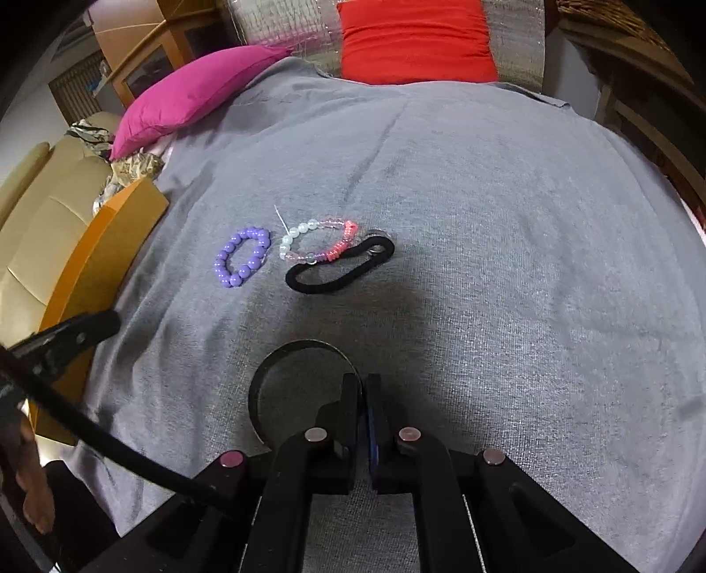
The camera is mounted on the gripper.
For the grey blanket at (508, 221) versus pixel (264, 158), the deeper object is pixel (264, 158).
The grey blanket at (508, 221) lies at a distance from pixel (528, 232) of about 1.7 centimetres.
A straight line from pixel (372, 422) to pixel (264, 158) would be 32.9 centimetres long.
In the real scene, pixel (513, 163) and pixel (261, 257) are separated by 23.5 centimetres, point to point.
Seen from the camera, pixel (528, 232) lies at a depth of 15.4 centimetres.
